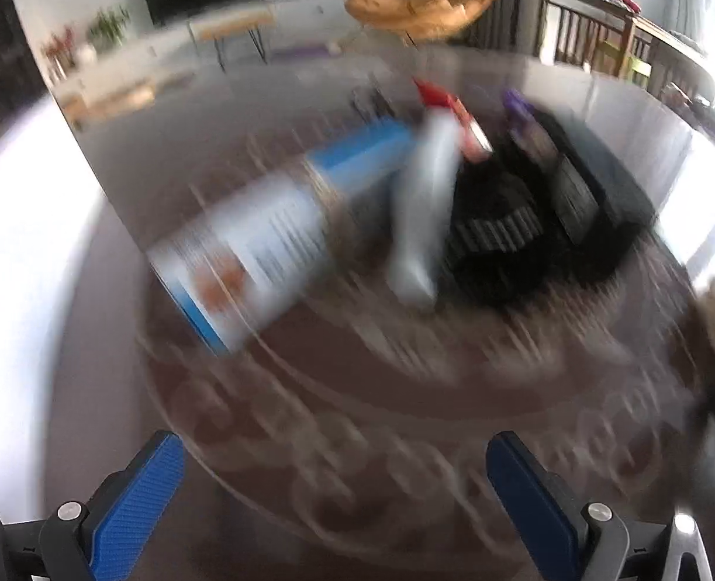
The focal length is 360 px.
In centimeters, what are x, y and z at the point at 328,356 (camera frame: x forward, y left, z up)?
(15.4, 1.3, -2.9)

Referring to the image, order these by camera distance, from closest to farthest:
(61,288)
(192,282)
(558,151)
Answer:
(192,282)
(558,151)
(61,288)

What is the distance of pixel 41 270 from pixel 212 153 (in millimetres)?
165

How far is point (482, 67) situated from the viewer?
0.41 m

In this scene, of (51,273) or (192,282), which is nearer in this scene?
(192,282)

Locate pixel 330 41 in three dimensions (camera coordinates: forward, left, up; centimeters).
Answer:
(213.6, 15.8, 179.6)

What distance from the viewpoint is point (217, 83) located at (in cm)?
39.5

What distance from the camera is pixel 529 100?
0.35 m

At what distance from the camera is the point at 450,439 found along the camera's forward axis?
0.13 meters

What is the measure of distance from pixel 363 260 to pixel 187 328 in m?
0.10

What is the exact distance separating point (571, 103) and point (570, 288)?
34.0 cm

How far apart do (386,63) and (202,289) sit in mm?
413

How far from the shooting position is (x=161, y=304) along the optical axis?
17.5 centimetres

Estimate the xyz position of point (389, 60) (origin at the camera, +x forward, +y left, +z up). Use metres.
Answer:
(0.412, -0.048, 0.310)

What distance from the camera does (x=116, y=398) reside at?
0.466ft

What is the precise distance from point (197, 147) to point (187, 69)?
2.67 metres

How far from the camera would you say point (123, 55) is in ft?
6.14

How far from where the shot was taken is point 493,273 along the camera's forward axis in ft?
0.49

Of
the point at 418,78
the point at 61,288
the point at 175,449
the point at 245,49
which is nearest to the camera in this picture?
the point at 175,449

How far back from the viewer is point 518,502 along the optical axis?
0.261ft

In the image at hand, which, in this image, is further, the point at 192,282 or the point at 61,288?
the point at 61,288

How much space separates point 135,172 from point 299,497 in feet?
0.98
